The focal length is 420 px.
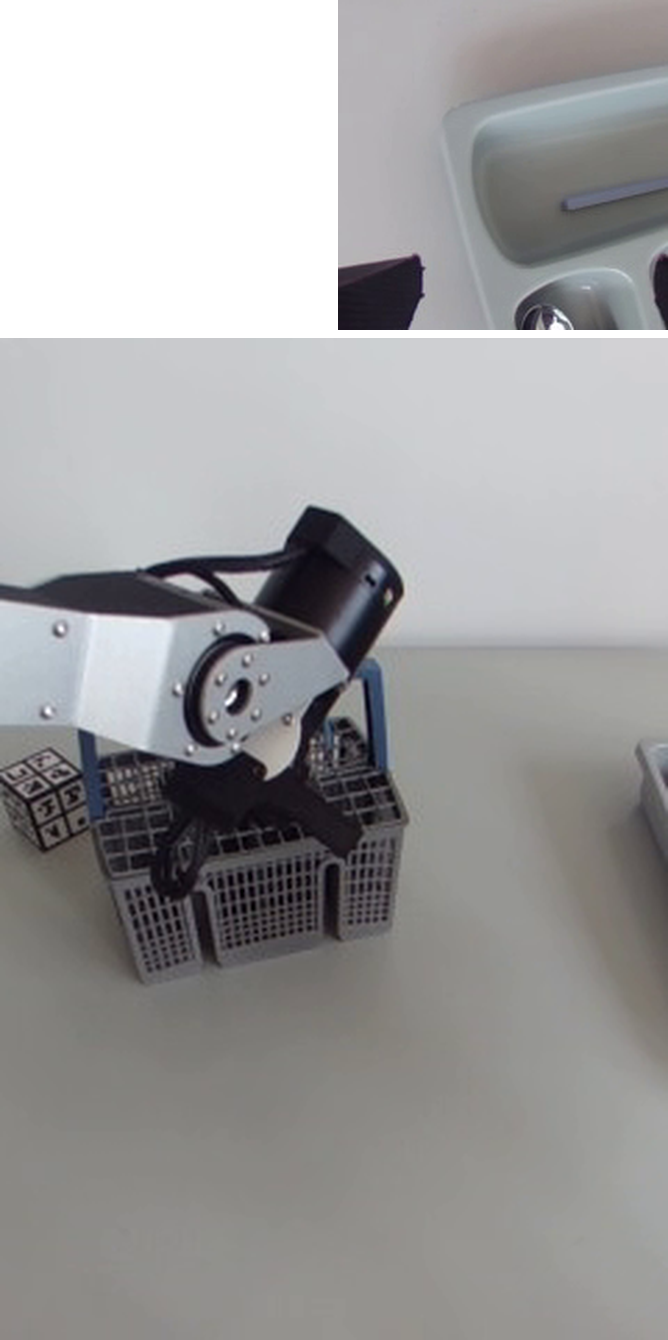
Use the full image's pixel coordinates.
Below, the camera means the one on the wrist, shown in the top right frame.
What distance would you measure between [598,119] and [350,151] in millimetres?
141

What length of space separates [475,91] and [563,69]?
0.057 meters

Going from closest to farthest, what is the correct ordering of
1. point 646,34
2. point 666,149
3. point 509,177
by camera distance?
point 509,177
point 666,149
point 646,34

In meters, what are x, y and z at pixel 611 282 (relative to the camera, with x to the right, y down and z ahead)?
(0.051, 0.057, 0.192)

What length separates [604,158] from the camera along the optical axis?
241mm

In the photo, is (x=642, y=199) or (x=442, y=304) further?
(x=642, y=199)

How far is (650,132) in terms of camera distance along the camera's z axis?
0.251 metres

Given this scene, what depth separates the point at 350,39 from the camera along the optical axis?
24.0cm

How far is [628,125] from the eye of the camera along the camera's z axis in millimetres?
247

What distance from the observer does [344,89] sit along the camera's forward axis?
231 millimetres

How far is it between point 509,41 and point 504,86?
0.032 meters

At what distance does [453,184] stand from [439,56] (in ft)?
0.300

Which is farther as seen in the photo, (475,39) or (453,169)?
(475,39)

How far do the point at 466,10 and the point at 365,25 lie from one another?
0.066 m

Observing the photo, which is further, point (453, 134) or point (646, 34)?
point (646, 34)

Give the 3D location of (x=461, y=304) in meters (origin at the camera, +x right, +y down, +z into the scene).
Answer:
(-0.022, 0.072, 0.209)

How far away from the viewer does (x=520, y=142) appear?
0.229 metres

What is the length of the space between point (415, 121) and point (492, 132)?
51mm

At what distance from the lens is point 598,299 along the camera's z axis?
0.680 ft

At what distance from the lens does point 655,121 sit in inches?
9.93

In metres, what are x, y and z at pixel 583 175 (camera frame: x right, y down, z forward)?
(0.046, 0.006, 0.236)

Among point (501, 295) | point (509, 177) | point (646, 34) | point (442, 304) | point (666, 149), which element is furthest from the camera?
point (646, 34)

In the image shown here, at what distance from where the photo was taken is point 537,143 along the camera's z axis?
234 millimetres
